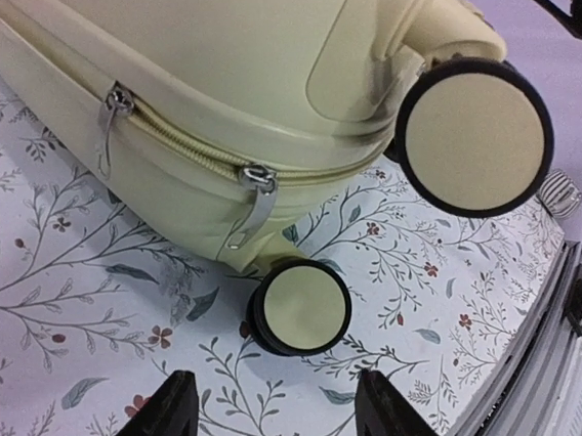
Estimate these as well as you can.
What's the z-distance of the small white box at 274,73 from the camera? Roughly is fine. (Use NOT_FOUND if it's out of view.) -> NOT_FOUND
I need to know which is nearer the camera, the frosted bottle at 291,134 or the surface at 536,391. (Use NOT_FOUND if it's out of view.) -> NOT_FOUND
Which is nearer to the camera, would you say: the surface at 3,308 or the surface at 144,423? -> The surface at 144,423
Is there a small black-rimmed wheel in view? (yes/no) -> Yes
